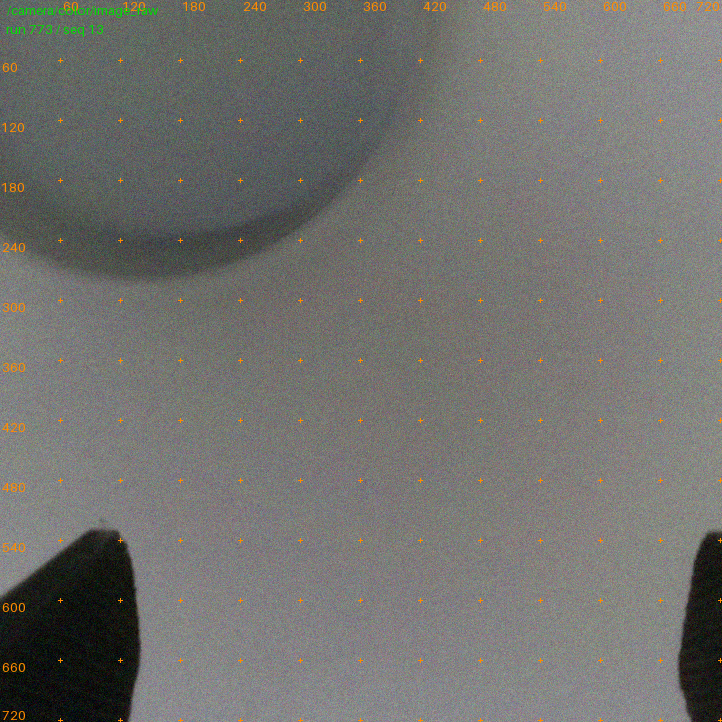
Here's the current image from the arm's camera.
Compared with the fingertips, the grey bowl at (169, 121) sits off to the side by 0.075 m to the left.
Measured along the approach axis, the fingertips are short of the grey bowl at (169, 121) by 0.234 m.
